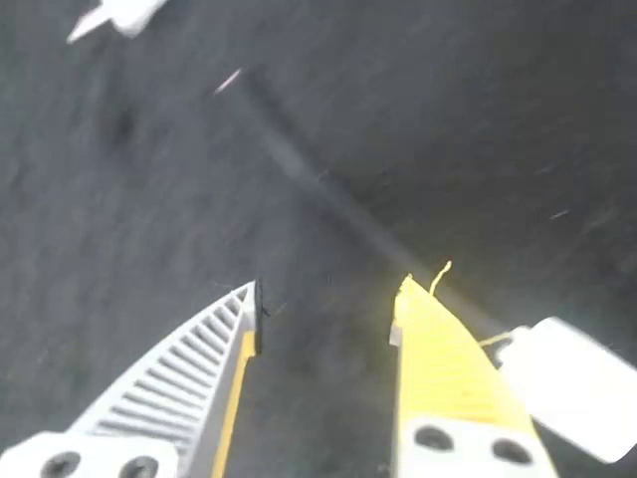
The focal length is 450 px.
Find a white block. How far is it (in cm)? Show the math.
Location: (582, 393)
Opposite edges: (546, 428), (602, 345)
Span in pixels = √((602 − 546)² + (428 − 345)²) = 100 px
Real span ≈ 3.6 cm
Depth = focal length × real span / span in pixels = 450 × 3.6 / 100 = 16.2 cm
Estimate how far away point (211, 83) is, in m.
0.14
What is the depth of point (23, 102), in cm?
13.7
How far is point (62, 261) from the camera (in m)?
0.15
